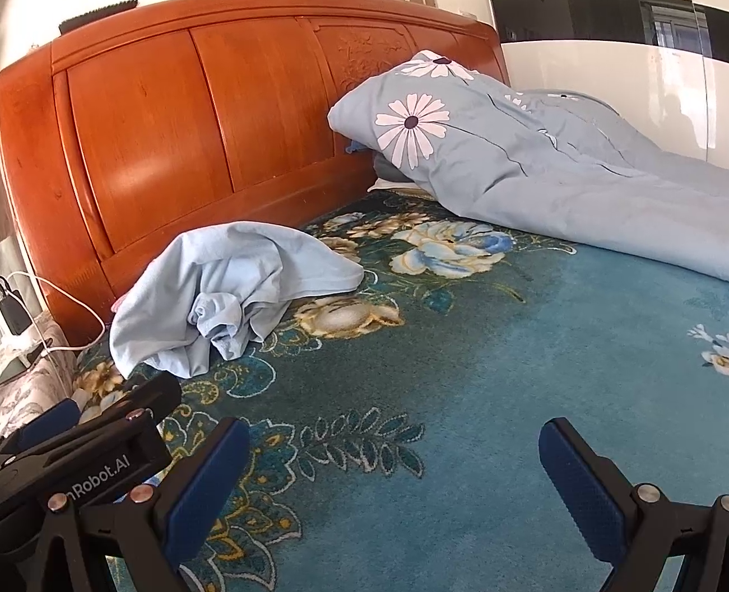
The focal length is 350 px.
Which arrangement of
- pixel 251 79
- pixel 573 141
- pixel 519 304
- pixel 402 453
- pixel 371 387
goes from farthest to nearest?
pixel 573 141
pixel 251 79
pixel 519 304
pixel 371 387
pixel 402 453

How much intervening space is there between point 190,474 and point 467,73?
2.826 feet

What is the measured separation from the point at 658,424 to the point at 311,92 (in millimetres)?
807

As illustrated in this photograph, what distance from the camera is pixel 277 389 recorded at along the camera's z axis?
311 mm

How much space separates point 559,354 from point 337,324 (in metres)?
0.238

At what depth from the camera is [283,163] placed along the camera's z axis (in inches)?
26.78

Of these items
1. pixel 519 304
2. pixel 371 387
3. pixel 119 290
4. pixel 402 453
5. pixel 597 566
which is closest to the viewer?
pixel 597 566

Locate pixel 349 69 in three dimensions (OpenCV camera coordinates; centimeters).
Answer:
(-4.7, -55.1, 71.0)

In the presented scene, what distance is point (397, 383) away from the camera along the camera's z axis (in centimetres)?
28.8

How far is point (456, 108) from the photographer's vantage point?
0.587m

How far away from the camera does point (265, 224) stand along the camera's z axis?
37.8 centimetres

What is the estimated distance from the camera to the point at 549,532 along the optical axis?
5.65 inches

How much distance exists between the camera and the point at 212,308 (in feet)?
1.122

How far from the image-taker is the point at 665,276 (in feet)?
1.085

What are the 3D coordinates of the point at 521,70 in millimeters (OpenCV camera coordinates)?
(750, -1153, 1335)

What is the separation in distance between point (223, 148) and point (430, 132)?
385 millimetres

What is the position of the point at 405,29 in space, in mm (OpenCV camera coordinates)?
(103, -811, 813)

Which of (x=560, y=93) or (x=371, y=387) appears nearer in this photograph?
(x=371, y=387)

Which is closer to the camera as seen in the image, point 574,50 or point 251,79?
point 251,79

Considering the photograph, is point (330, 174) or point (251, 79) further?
point (330, 174)

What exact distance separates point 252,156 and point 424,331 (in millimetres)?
510

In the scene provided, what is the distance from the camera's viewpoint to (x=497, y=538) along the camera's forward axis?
151 millimetres

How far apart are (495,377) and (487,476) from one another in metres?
0.097
